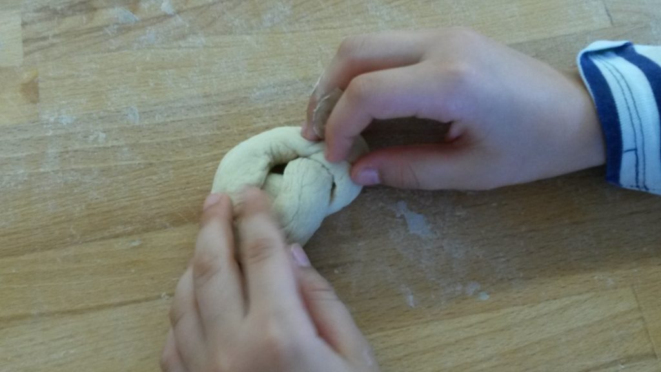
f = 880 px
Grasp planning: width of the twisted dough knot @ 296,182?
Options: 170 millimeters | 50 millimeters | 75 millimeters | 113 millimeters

50 millimeters

